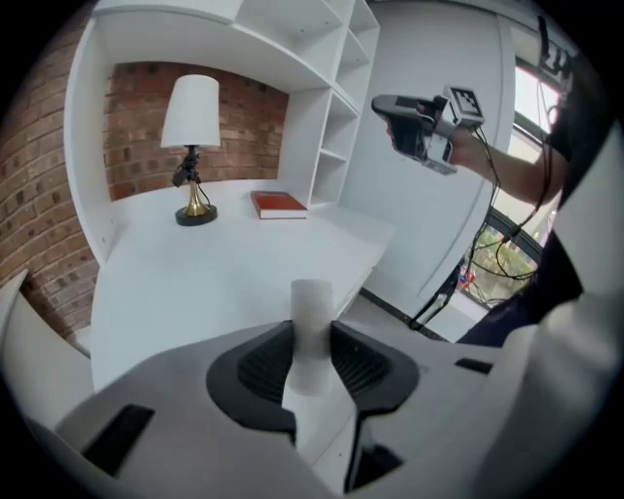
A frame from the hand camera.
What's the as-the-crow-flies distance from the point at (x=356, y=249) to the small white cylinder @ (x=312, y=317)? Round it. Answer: 34 cm
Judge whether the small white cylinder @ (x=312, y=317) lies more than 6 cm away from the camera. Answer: yes
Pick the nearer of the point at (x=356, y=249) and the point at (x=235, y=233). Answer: the point at (x=235, y=233)
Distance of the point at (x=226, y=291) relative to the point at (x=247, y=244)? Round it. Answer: 14 cm
